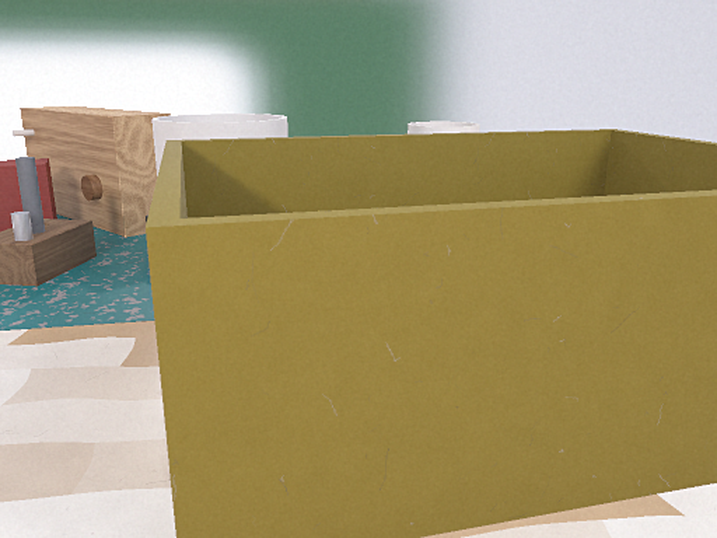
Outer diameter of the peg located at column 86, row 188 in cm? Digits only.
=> 2.3
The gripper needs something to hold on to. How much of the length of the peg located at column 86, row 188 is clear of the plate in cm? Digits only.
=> 0.9
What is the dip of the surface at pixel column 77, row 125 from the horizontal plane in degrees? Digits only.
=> 90
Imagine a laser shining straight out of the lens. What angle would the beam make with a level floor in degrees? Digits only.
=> 17
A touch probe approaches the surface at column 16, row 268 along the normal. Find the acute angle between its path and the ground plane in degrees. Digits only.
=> 0
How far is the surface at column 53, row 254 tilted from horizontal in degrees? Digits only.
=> 90
